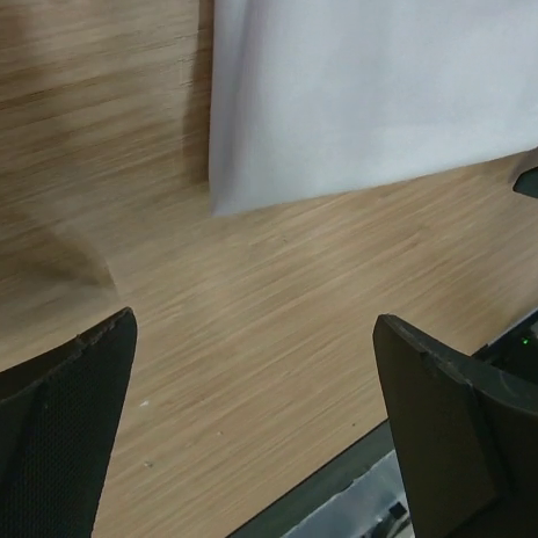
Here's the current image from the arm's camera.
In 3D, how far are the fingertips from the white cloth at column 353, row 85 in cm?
7.8
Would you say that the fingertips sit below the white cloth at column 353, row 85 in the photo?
yes
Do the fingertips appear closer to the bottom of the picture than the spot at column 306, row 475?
no
